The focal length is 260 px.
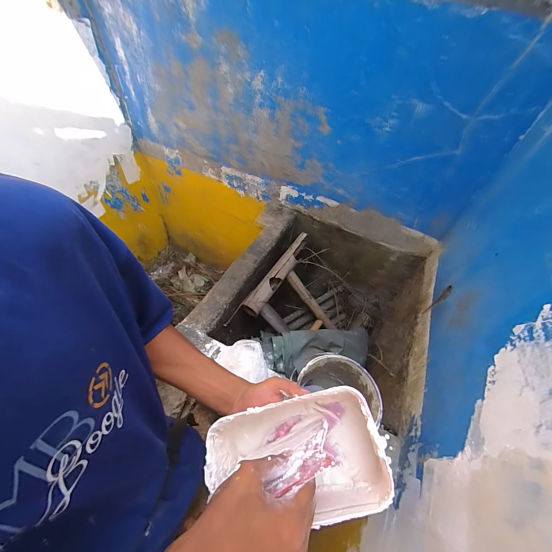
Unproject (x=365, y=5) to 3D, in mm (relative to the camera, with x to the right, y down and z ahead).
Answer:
(250, -755, 715)

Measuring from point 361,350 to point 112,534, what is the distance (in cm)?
102.5

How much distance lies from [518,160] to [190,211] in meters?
1.628

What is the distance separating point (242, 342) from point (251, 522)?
580 mm

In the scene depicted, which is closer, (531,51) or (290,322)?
(531,51)

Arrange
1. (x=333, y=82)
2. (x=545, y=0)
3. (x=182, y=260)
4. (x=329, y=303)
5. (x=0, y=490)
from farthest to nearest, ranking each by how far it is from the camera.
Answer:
(x=182, y=260), (x=329, y=303), (x=333, y=82), (x=545, y=0), (x=0, y=490)

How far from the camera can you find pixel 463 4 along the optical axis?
651mm

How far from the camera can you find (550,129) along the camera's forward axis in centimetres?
62.6

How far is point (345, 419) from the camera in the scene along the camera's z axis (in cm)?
32.7

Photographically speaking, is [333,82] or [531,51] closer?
[531,51]

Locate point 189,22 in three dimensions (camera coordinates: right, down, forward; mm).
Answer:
(-307, -904, 914)

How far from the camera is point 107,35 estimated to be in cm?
107.7

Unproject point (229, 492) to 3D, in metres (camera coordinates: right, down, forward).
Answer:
(-0.038, 0.180, 0.213)

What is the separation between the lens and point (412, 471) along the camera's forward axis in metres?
0.572

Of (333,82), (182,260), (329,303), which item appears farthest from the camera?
(182,260)

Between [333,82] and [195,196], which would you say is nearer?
[333,82]

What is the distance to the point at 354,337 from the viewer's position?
1190mm

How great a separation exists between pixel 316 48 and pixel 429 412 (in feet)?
3.733

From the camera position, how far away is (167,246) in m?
2.059

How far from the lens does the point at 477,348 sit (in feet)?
1.739

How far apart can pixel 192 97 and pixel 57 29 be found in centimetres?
59.6

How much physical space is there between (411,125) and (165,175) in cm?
132.9

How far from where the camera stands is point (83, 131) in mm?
1196
